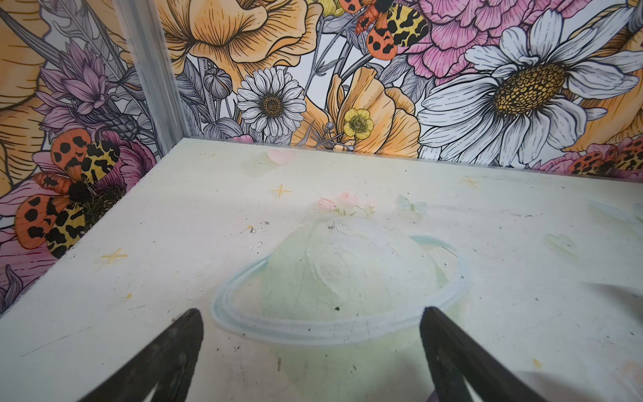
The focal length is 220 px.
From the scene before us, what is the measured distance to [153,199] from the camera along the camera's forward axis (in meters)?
0.30

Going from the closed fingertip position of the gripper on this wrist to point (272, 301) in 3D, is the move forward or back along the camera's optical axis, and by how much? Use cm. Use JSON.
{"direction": "forward", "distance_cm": 11.7}

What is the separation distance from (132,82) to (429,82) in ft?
1.61

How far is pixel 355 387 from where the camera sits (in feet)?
0.55

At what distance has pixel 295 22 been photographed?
35.1cm

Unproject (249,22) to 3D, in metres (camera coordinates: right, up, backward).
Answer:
(-0.101, 0.251, -0.354)

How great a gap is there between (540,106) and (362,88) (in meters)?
0.32

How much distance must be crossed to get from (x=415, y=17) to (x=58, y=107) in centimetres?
47.8

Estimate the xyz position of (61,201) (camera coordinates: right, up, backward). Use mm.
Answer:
(-299, -10, -267)

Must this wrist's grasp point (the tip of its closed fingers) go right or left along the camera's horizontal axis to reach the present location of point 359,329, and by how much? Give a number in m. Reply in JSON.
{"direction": "right", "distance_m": 0.041}

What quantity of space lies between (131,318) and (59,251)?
0.565 feet

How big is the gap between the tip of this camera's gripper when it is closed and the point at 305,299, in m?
0.13

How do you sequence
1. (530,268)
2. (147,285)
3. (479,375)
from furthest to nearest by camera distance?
(530,268) → (147,285) → (479,375)

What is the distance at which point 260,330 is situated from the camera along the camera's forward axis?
7.55 inches

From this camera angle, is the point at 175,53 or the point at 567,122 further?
the point at 567,122

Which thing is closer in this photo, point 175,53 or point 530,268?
point 530,268

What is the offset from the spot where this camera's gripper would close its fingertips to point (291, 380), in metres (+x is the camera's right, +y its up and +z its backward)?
(-0.015, -0.080, -0.075)

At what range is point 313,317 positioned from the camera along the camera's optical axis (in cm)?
20.3

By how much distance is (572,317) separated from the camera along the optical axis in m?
0.22

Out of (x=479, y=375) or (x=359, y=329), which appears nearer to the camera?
(x=479, y=375)

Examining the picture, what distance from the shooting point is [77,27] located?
269 mm

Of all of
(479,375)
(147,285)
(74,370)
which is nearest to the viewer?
(479,375)

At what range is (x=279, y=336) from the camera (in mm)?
190

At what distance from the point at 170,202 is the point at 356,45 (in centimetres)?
35.4

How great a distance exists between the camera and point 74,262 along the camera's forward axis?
8.80 inches

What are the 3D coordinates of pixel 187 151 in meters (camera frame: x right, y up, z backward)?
(-0.217, 0.067, -0.389)

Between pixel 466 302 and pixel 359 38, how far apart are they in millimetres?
367
